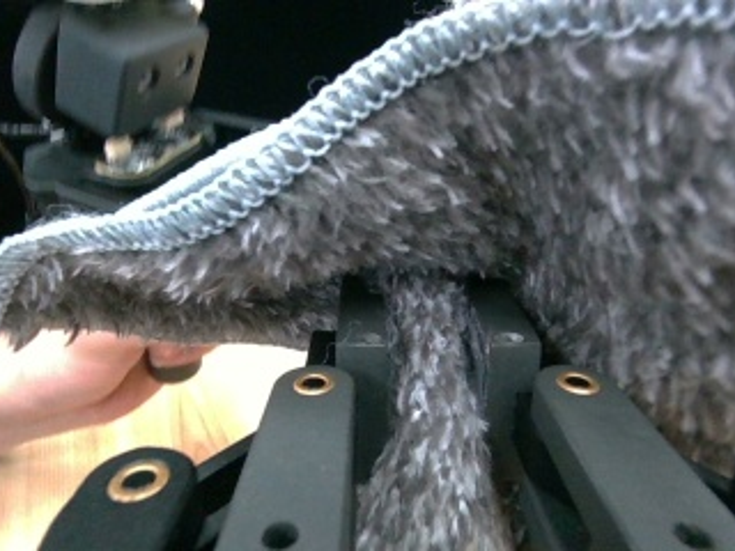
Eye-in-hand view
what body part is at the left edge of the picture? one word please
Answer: hand
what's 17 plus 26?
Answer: it's 43
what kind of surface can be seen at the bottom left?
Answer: it's a light wooden surface, with a visible grain.
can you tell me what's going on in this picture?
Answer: a black robot gripper is pinching a fluffy grey cloth with a light stitched edge, with a person's hand and some black equipment behind it.
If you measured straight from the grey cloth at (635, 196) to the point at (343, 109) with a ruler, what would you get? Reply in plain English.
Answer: Estimated: 4.1 centimetres.
